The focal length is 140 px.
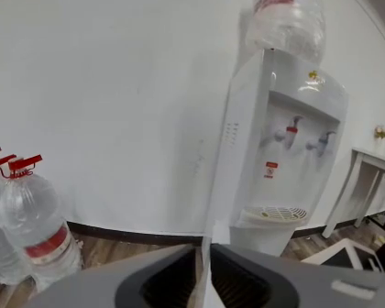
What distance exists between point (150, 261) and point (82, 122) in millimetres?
654

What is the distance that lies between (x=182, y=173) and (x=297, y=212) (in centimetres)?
44.8

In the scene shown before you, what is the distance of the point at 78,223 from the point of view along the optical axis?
58.6 centimetres

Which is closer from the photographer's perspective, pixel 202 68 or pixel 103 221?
pixel 202 68

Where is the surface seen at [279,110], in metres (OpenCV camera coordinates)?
(0.193, -0.106, 0.279)

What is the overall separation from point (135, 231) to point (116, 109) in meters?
0.585

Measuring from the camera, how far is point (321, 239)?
27.00 inches

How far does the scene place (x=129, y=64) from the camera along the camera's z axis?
0.481 m

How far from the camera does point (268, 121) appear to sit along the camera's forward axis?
0.955 feet

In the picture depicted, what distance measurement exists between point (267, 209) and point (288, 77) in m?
0.331

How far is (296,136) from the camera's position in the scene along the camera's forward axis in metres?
0.302

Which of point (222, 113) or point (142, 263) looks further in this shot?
point (222, 113)

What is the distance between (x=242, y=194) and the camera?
30.3 cm

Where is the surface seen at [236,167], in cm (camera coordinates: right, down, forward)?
(11.0, 3.2, 33.6)

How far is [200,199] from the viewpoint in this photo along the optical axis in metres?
0.607

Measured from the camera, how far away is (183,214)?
2.024ft

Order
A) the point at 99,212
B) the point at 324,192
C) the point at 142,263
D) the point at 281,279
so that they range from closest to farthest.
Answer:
the point at 281,279 → the point at 142,263 → the point at 99,212 → the point at 324,192
